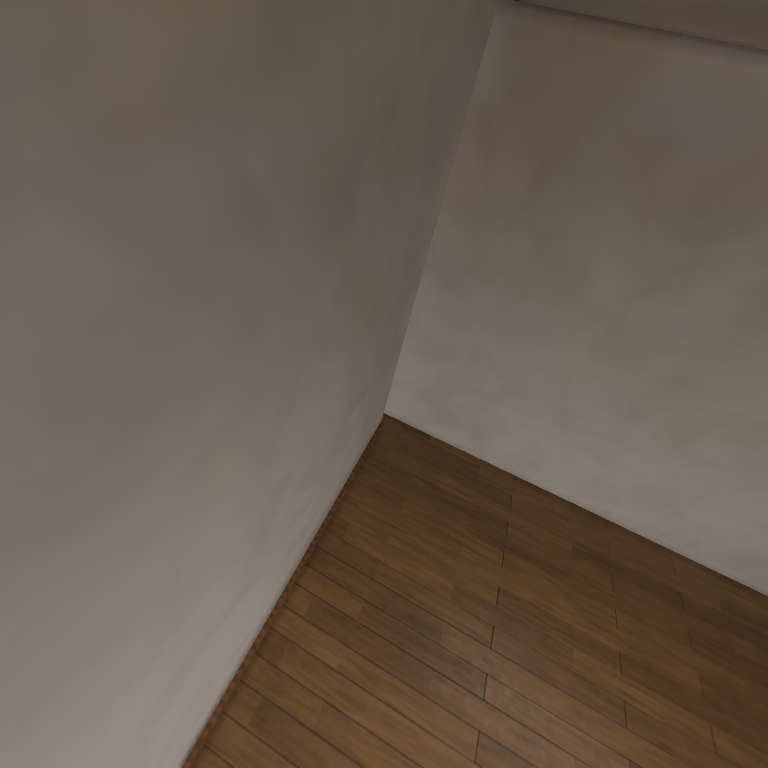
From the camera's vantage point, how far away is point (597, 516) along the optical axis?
8.826 feet

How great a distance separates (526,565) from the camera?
2.315 m

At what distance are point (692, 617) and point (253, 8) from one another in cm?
396.8

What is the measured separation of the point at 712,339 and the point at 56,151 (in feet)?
7.525

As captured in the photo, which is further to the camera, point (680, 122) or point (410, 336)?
point (410, 336)

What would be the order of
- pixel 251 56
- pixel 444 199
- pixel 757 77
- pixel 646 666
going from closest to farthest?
1. pixel 251 56
2. pixel 757 77
3. pixel 444 199
4. pixel 646 666

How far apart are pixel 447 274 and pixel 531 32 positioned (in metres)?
0.976

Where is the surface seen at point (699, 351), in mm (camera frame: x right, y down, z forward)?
(1673, -172, 1507)

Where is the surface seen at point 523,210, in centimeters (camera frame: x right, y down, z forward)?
(70.1, -87.2, 142.8)

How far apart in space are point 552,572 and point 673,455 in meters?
1.264

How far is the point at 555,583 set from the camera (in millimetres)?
2263

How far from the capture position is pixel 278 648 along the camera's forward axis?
1777mm

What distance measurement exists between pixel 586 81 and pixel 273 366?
5.194 ft

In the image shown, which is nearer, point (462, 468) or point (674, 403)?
point (674, 403)

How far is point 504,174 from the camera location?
1369mm

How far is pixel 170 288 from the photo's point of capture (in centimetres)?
36.4

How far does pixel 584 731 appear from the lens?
1.756 metres

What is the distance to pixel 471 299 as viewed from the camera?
1.841m

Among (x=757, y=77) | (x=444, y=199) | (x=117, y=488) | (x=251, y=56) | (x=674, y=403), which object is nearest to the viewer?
(x=251, y=56)

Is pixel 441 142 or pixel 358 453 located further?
pixel 358 453

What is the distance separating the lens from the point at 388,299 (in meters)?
1.309

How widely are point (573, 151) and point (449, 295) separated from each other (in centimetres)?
86.9

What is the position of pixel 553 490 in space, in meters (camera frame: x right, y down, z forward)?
(1.632, 1.025, 2.736)
